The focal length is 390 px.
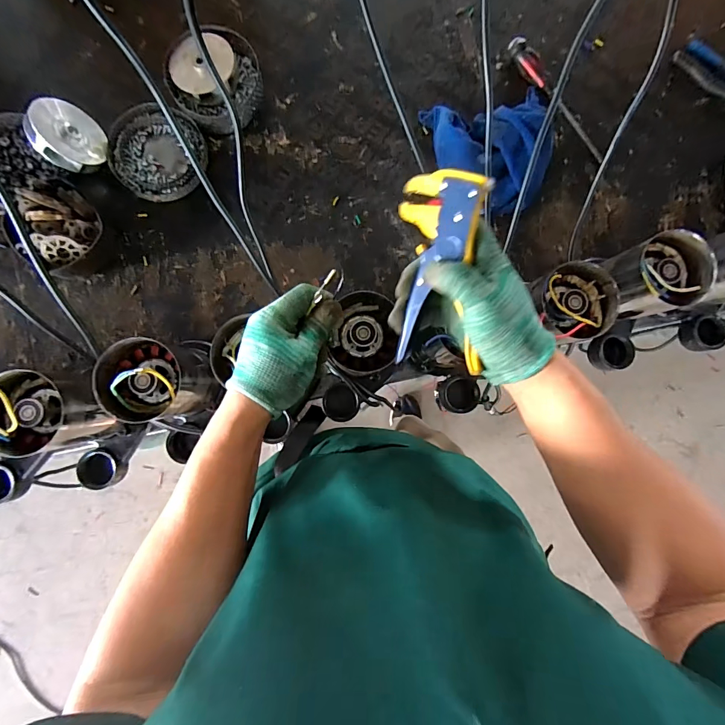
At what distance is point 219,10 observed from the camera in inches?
24.54

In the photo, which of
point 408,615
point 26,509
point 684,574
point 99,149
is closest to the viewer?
point 408,615

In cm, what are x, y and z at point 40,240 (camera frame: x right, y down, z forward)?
(-44.2, -16.8, 53.6)

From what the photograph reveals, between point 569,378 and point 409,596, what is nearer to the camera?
point 409,596

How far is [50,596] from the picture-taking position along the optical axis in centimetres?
132.7

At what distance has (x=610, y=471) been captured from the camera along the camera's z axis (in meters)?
0.315

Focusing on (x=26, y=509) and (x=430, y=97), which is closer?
(x=430, y=97)

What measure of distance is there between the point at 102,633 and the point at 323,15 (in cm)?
84.2

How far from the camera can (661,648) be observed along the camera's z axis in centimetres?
30.3

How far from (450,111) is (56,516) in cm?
167.3

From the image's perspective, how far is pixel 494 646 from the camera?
0.191m

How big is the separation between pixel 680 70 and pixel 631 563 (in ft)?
2.498

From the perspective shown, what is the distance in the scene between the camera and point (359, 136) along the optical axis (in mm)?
622

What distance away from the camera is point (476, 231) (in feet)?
1.077

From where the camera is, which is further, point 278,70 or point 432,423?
point 432,423

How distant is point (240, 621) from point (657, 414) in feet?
5.362

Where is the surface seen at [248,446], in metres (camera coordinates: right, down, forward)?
(-0.101, 0.074, 0.347)

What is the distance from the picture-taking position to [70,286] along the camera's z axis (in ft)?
1.936

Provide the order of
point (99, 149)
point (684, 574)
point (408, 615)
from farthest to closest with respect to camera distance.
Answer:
point (99, 149) → point (684, 574) → point (408, 615)

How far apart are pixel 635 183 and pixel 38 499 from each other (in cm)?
184.1

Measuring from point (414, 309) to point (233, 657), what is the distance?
0.281 meters

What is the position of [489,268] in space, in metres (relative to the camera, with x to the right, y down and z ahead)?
(0.104, -0.077, 0.319)

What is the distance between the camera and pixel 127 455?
0.561 m
